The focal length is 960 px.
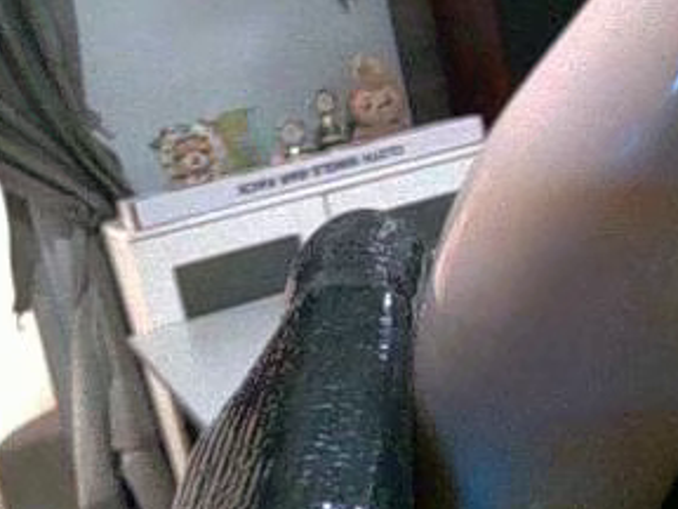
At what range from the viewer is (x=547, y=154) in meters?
0.058

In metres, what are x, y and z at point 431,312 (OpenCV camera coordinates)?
(0.006, 0.004, 0.066)

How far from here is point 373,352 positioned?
0.218 ft

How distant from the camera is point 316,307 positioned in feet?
0.240

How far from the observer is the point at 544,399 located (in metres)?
0.060

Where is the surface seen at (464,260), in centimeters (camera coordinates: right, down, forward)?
(0.8, 0.0, 6.3)

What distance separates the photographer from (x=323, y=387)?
0.063 metres

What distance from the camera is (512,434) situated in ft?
0.203

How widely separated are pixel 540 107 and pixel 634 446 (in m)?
0.023

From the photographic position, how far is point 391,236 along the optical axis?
0.091 meters

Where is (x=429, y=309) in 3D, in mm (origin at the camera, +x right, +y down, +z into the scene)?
(6, 4, 67)

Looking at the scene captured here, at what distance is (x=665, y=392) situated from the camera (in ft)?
0.193

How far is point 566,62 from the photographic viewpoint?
6.0 cm
